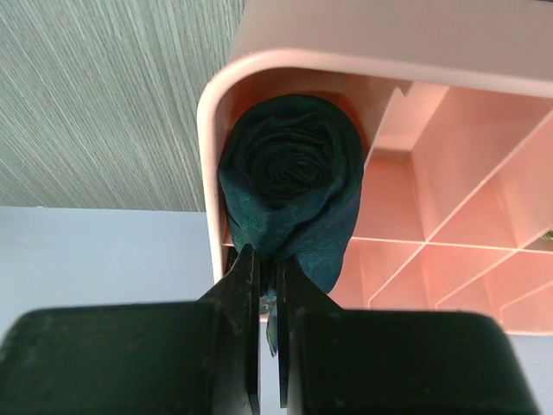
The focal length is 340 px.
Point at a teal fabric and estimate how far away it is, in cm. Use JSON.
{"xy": [290, 166], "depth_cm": 13.5}
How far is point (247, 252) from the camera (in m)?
0.122
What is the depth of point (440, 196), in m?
0.182
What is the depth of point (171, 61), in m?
0.182
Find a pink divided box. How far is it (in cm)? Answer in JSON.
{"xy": [442, 82], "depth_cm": 9.0}
